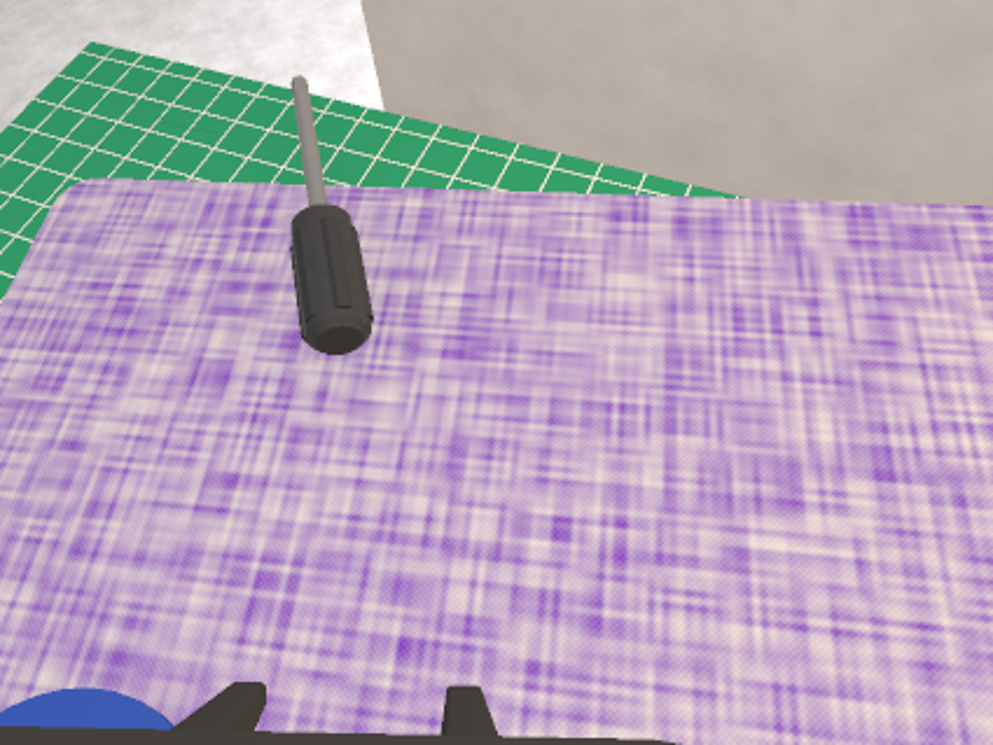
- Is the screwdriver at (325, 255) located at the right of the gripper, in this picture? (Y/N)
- N
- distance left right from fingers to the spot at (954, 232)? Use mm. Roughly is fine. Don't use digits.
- One hundred seventy-nine millimetres to the right
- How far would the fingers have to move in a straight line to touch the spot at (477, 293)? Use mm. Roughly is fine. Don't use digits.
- One hundred seventy-three millimetres
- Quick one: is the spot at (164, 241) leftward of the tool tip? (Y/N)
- Y
